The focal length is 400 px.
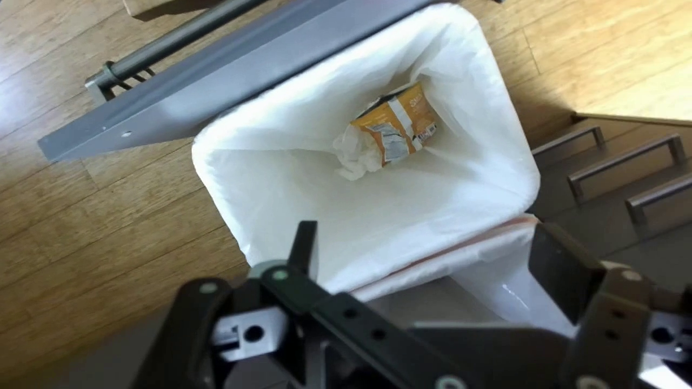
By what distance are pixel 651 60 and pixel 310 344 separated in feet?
4.370

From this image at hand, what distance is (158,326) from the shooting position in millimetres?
1050

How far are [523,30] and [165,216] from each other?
1161 millimetres

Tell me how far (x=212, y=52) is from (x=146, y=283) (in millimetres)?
1193

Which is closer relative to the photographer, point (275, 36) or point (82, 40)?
point (275, 36)

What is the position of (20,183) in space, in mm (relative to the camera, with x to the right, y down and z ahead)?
(-1003, -38, 1214)

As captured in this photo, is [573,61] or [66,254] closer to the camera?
[573,61]

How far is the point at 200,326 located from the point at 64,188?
140.0 centimetres

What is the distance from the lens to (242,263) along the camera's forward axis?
1248mm

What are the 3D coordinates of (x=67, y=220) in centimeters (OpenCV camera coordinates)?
(-87.8, 7.8, 123.8)

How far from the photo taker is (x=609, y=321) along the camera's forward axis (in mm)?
90

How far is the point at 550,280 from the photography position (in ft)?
0.474

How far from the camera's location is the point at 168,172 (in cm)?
119.4

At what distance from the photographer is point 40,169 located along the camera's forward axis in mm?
1202

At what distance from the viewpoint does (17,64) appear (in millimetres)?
1126

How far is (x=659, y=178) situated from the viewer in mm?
576

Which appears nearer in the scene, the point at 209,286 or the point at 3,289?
the point at 209,286
